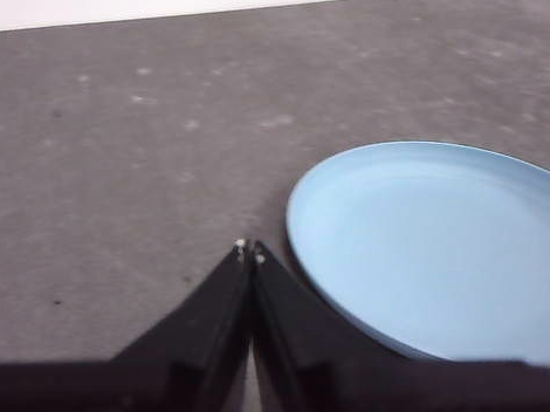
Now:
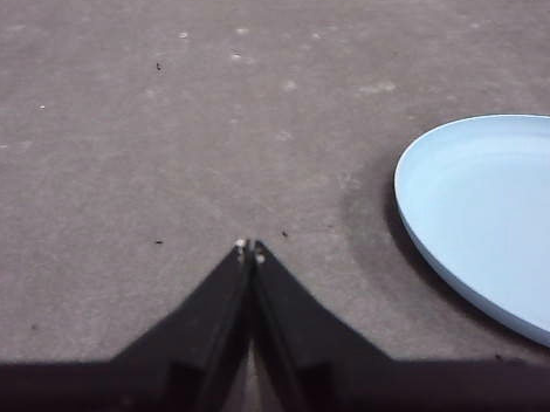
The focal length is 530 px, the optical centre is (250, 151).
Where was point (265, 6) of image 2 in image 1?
[166, 44]
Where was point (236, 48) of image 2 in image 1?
[138, 90]
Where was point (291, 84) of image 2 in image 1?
[193, 124]
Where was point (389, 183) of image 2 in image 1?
[284, 217]
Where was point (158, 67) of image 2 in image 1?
[56, 114]
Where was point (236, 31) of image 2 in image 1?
[138, 71]
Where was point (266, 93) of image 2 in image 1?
[168, 134]
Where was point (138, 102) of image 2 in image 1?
[36, 153]
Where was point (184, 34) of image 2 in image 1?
[83, 78]
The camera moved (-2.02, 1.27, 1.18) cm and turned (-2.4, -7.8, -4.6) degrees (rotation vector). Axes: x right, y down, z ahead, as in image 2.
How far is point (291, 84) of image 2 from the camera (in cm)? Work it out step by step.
In image 1: (193, 124)
Lens distortion: small
With the camera's turn undone = (193, 124) rotated by (2.4, 7.8, 4.6) degrees = (268, 100)
Shift in x = 268 - 291 = -23 px
Pixels from centre = 268 - 250 = 18 px
Depth = (focal length * move right - pixels from centre * move ahead) / shift = (530 * (-2.02) - 18 * 1.18) / (-23) = (-1070.6 - 21.24) / (-23) = -1091.84 / (-23) = 47.5 cm
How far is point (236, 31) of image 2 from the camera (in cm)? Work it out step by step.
In image 1: (138, 71)
Lens distortion: small
With the camera's turn undone = (138, 71) rotated by (2.4, 7.8, 4.6) degrees = (219, 44)
Shift in x = 219 - 236 = -17 px
Pixels from centre = 219 - 250 = -31 px
Depth = (focal length * move right - pixels from centre * move ahead) / shift = (530 * (-2.02) - (-31) * 1.18) / (-17) = (-1070.6 - (-36.58)) / (-17) = -1034.02 / (-17) = 60.8 cm
